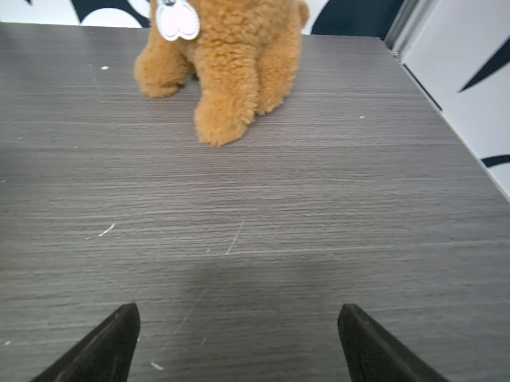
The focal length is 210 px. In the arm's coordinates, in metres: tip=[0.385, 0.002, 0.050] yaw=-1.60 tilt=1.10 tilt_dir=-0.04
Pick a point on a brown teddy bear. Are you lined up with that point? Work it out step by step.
Brown teddy bear: pixel (238, 44)
Where the gripper would land if lowered straight down: (245, 325)
Error right in the image ≈ -0.008 m
Error up in the image ≈ 0.173 m
Image right, in the arm's axes = (cos(yaw), sin(yaw)) = (cos(-1.60), sin(-1.60)) = (-0.029, -1.000)
Image up, in the arm's axes = (-sin(yaw), cos(yaw)) = (1.000, -0.029)
Move = error right * image right + error up * image up = -0.008 * (-0.029, -1.000) + 0.173 * (1.000, -0.029) = (0.173, 0.003) m
New position = tip + move = (0.385, 0.002) + (0.173, 0.003) = (0.558, 0.005) m
Length of the move = sqrt(0.173^2 + 0.003^2) = 0.173 m
Lined up (within 0.02 m)? 0.173 >= 0.02, so no
